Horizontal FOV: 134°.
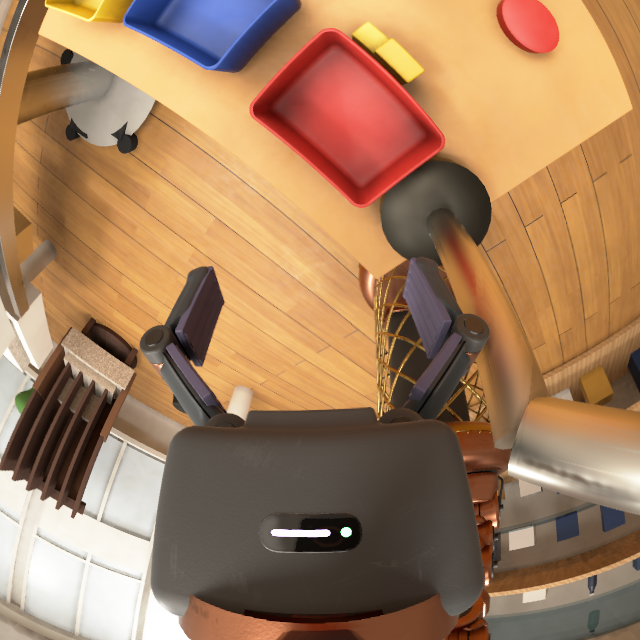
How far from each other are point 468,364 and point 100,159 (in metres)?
1.707

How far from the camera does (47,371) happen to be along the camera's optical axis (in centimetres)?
140.1

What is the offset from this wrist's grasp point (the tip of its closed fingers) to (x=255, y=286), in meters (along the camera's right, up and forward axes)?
(-0.349, 0.163, 1.323)

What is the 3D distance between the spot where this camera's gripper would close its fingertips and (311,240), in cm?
113.8

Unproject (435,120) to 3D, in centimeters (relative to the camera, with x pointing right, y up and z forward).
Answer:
(9.9, 17.0, 17.5)

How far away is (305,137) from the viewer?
20.0 cm

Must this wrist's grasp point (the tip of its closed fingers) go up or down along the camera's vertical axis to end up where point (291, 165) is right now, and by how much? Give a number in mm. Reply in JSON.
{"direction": "up", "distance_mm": 122}

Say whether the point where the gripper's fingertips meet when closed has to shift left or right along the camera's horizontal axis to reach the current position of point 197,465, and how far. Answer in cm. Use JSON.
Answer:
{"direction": "left", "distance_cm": 2.2}

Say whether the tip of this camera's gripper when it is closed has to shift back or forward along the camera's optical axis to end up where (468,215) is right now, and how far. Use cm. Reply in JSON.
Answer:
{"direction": "forward", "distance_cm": 7.0}

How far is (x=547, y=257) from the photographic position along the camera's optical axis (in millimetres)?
1048

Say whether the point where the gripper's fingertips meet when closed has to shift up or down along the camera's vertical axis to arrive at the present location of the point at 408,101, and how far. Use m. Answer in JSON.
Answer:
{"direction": "up", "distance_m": 0.133}

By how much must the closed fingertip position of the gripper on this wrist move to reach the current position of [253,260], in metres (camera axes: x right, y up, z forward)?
(-0.334, 0.281, 1.200)

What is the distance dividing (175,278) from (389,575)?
1722 millimetres

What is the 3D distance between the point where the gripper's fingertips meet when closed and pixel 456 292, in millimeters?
87

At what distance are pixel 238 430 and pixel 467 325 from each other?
8.4cm

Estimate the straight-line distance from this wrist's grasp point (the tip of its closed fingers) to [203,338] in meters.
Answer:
0.060

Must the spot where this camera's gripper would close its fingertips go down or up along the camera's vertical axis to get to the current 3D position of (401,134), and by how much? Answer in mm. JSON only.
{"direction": "up", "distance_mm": 137}

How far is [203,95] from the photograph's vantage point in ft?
0.572

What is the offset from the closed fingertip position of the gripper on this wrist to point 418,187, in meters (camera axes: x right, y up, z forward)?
(0.086, 0.090, 0.064)

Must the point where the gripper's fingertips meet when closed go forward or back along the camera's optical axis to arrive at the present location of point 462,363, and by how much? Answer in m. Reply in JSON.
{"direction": "back", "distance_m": 0.045}
